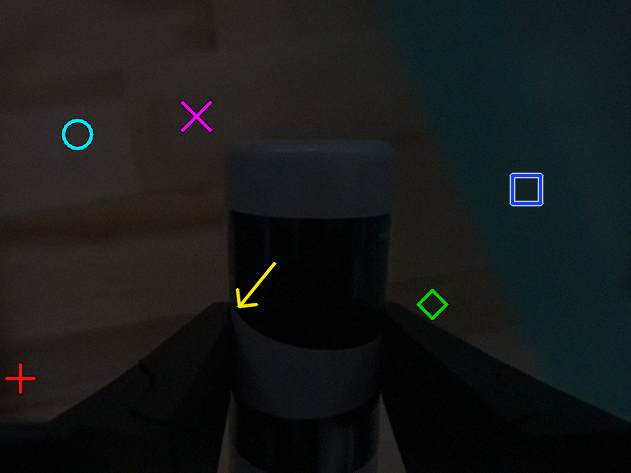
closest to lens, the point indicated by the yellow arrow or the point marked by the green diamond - the point indicated by the yellow arrow
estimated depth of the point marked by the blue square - 0.172 m
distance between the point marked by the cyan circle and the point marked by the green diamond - 0.135 m
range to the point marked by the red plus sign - 0.158 m
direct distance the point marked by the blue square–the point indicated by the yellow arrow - 0.121 m
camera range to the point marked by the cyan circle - 0.158 m
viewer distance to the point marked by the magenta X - 0.162 m
